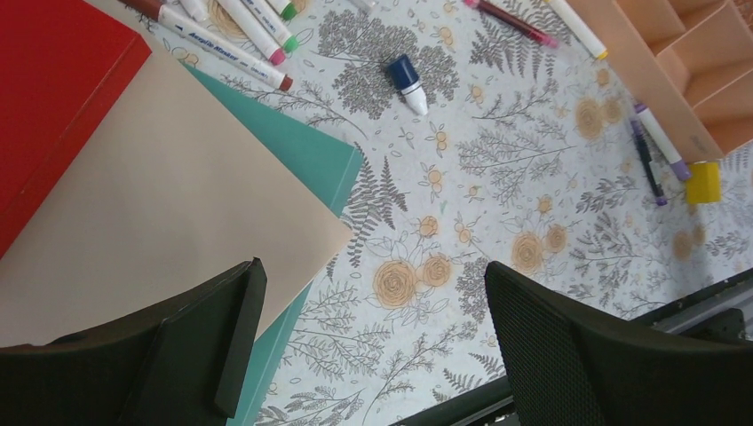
### If the gripper is at the image centre, which way, left or right, must it move in the image to get away from the beige folder at x=176, y=201?
[a] right
[b] left
[a]

### If the beige folder at x=176, y=201 must leave the photo by the nearest side, which way does it travel, right or left?
[a] left
[b] right
[a]

